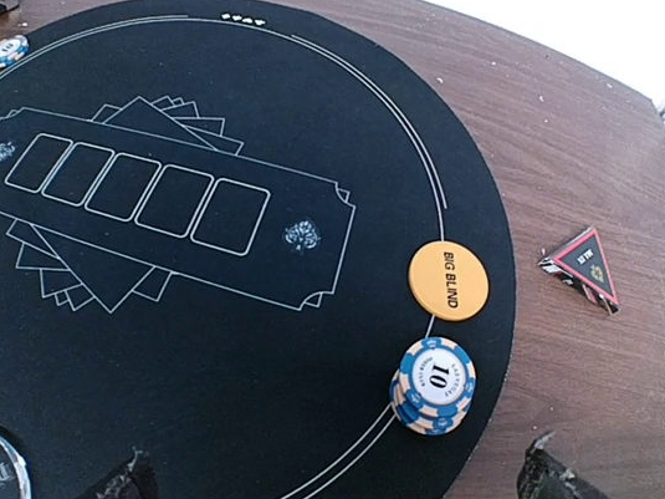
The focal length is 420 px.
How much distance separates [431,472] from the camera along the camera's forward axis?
0.180m

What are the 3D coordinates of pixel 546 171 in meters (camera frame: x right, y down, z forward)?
(0.171, -0.063, 0.304)

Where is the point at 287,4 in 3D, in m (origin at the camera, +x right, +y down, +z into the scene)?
(-0.043, -0.239, 0.364)

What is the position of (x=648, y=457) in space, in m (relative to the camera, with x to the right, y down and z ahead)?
(0.207, 0.134, 0.198)

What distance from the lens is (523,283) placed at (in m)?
0.247

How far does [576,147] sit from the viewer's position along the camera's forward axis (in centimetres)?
33.1

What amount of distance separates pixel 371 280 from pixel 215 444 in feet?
0.381

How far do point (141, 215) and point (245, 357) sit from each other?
10.1 centimetres

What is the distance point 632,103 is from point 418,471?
0.497 meters

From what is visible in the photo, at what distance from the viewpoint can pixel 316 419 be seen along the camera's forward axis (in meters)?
0.185

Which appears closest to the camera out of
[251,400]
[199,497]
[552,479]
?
[552,479]

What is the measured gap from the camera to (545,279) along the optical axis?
0.251 meters

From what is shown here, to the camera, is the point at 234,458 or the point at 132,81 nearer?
the point at 234,458

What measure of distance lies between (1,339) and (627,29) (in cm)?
65.4

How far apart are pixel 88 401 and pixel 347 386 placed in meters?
0.126

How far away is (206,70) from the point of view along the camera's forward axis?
11.48 inches

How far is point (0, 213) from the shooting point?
20.5 centimetres

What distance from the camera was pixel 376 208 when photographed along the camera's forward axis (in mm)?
251

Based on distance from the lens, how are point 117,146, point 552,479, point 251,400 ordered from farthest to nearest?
point 117,146 → point 251,400 → point 552,479

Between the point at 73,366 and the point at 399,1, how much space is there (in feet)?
1.468

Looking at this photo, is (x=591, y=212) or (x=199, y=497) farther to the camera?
(x=591, y=212)

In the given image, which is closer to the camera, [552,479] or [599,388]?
[552,479]

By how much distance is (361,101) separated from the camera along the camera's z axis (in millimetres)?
299
